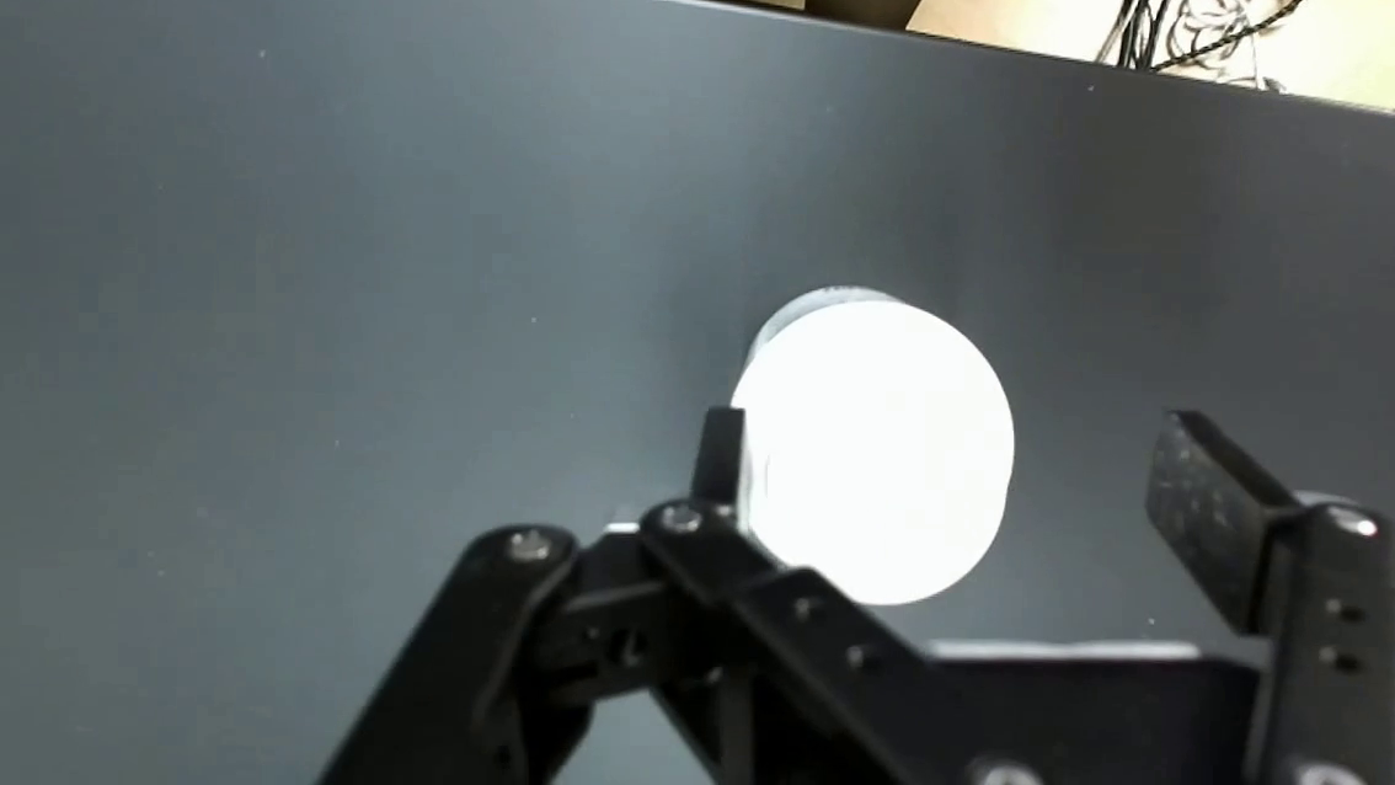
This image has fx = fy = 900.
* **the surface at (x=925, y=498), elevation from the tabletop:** 0.087m
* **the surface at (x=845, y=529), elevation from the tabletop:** 0.089m
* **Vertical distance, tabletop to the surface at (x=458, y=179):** 0.000m
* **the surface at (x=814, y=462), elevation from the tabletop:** 0.087m
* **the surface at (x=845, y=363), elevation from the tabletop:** 0.084m
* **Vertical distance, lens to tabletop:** 0.243m
